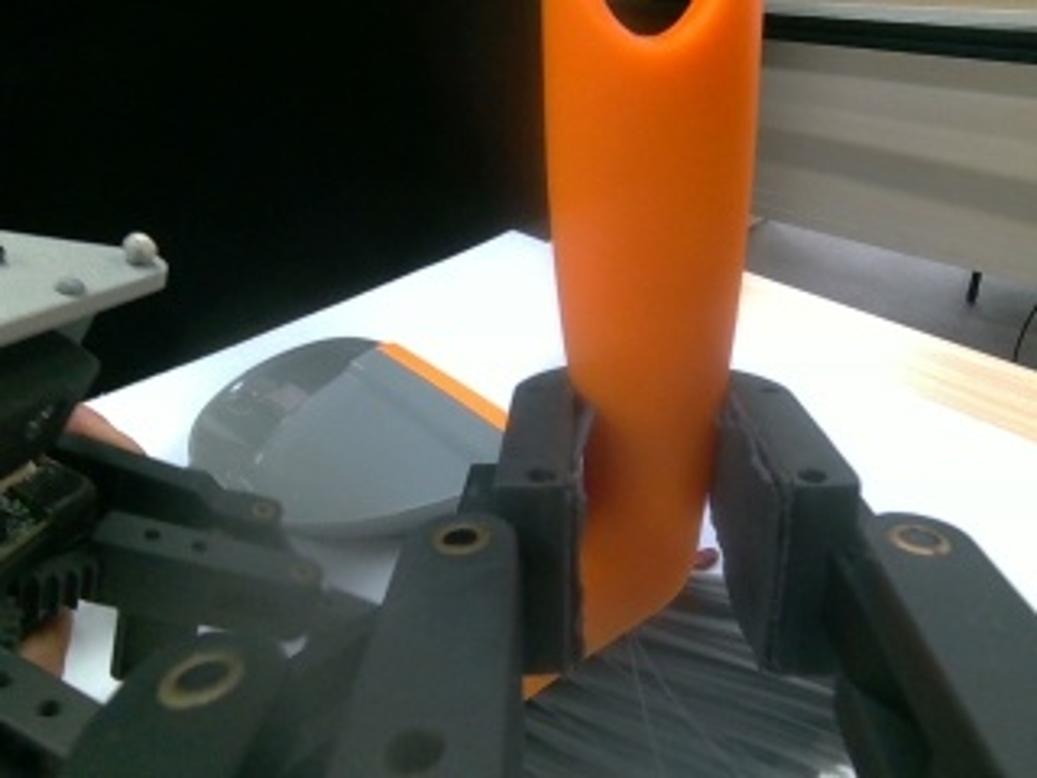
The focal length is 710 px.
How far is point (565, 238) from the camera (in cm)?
8.8
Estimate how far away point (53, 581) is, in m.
0.148
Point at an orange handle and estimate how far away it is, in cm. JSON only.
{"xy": [646, 95], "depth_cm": 7.5}
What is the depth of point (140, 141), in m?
0.689
